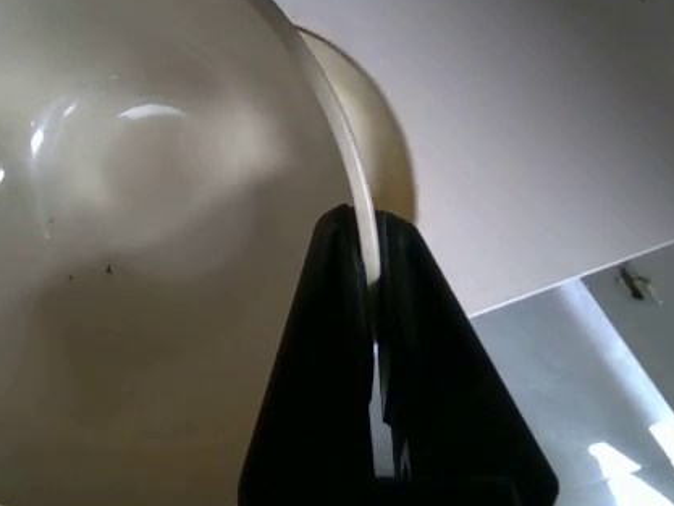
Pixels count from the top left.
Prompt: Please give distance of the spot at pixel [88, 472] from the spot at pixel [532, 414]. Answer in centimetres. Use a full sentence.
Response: From the spot at pixel [88, 472] to the spot at pixel [532, 414] it is 51.3 centimetres.

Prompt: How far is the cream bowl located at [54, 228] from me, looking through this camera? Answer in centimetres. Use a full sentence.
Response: The estimated depth of the cream bowl located at [54, 228] from the camera is 19.4 centimetres.

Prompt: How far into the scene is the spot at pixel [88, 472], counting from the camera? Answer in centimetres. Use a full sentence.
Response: Seen from the camera, the spot at pixel [88, 472] lies at a depth of 16.5 centimetres.

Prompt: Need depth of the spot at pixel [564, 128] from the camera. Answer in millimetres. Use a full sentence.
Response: The depth of the spot at pixel [564, 128] is 189 millimetres.

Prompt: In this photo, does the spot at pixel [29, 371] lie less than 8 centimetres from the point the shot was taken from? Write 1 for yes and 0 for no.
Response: 0

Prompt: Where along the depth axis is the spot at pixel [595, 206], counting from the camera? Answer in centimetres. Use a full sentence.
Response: The depth of the spot at pixel [595, 206] is 18.9 centimetres.

